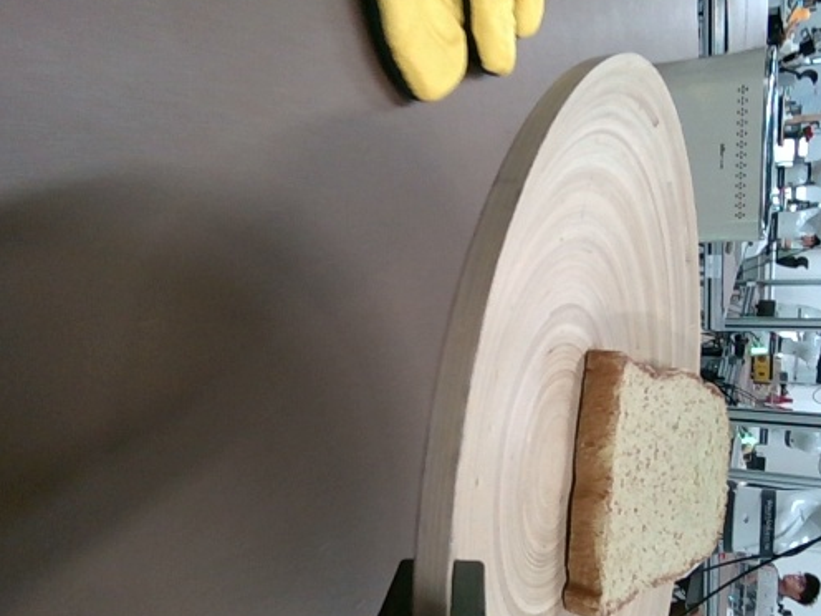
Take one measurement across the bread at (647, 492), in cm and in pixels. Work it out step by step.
True size ≈ 10.8 cm
Endpoints: (636, 596), (662, 368)
Apparent size = √((662 - 636)² + (596 - 368)²) = 229 px
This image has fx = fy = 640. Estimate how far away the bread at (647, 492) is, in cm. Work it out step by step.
Distance = focal length × true size / apparent size = 640 × 10.8 / 229 = 30.2 cm
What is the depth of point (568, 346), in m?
0.259
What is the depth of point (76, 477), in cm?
21.3
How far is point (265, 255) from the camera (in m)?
0.285
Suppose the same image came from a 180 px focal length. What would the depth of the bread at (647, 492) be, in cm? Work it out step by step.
Distance = focal length × true size / apparent size = 180 × 10.8 / 229 = 8.5 cm
